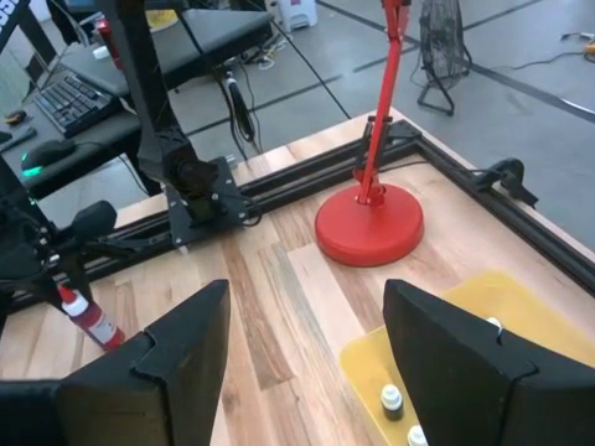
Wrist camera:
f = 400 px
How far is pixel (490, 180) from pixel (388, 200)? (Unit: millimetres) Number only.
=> 137
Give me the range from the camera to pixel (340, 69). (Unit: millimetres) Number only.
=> 3165
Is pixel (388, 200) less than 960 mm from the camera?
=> Yes.
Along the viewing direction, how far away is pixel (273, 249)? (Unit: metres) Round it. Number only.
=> 0.59
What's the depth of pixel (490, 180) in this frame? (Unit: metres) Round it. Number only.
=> 0.56
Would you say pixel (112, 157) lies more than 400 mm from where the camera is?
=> Yes.
